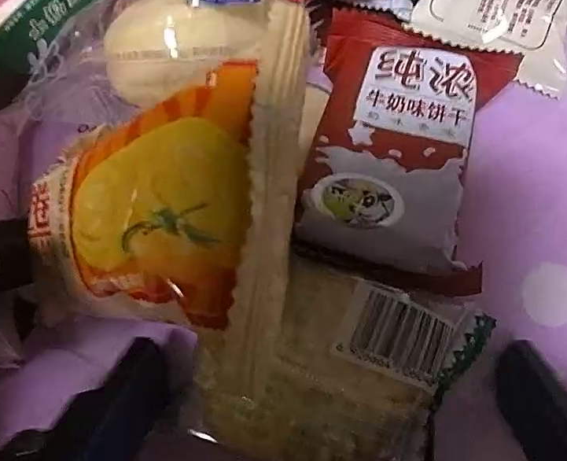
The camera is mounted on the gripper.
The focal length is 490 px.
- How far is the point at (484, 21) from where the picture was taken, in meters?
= 0.154
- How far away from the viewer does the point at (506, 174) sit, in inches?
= 5.4
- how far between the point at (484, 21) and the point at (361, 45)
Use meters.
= 0.058
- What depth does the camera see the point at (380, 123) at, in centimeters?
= 12.3
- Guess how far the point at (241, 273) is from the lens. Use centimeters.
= 7.3
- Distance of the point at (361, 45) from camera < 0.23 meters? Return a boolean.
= True
